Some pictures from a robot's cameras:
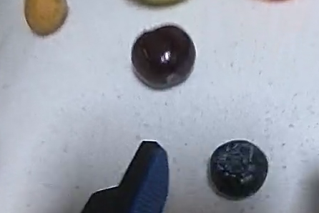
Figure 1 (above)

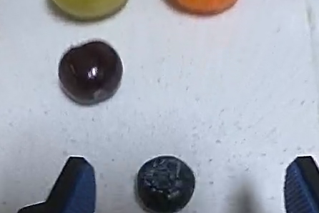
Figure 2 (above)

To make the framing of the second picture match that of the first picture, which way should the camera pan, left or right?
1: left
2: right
1
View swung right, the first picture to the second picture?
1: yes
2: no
1
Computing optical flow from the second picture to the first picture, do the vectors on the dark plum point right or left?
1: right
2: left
1
